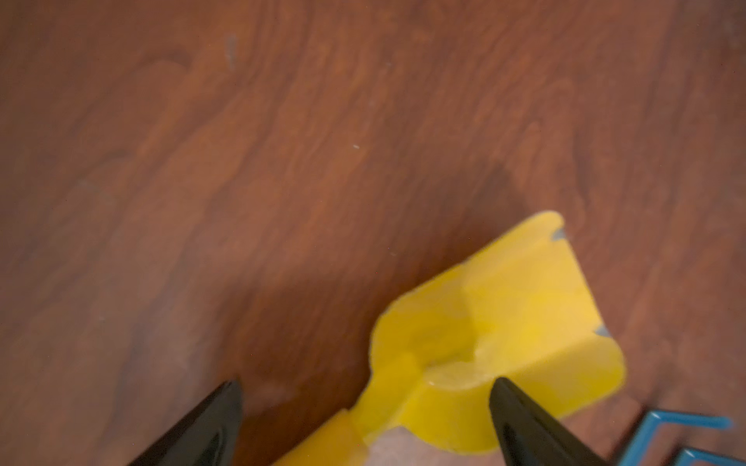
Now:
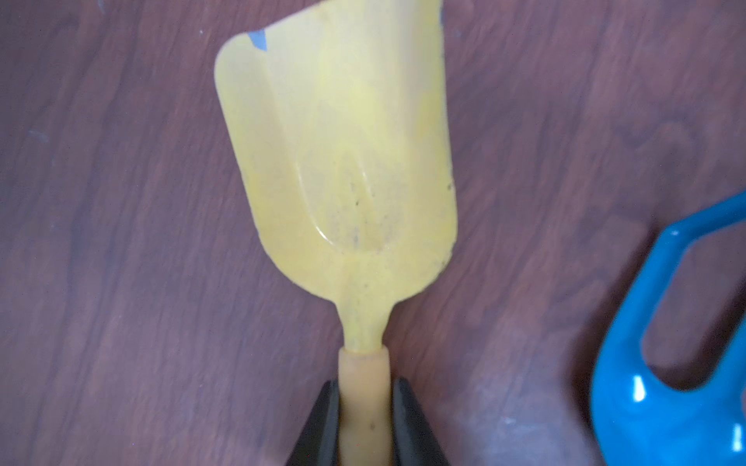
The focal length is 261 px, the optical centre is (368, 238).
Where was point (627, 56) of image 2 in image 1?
[656, 290]
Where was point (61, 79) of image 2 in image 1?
[149, 128]
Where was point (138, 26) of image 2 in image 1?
[279, 107]
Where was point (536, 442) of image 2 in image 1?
out of view
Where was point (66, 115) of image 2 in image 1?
[149, 179]
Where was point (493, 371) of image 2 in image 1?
out of view
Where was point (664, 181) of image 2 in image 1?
[654, 377]
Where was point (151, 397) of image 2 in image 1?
out of view
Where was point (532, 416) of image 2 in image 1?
out of view
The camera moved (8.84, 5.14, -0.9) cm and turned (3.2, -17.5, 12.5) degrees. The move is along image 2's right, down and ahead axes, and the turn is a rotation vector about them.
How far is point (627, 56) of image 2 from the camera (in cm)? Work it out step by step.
Same point in image 1: (656, 290)
Lens distortion: small, but non-square pixels can throw off triangulation
Depth by eye: about 8.7 cm
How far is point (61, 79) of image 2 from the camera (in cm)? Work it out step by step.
Same point in image 1: (149, 128)
Lens distortion: small, but non-square pixels can throw off triangulation
Depth by eye: about 11.7 cm
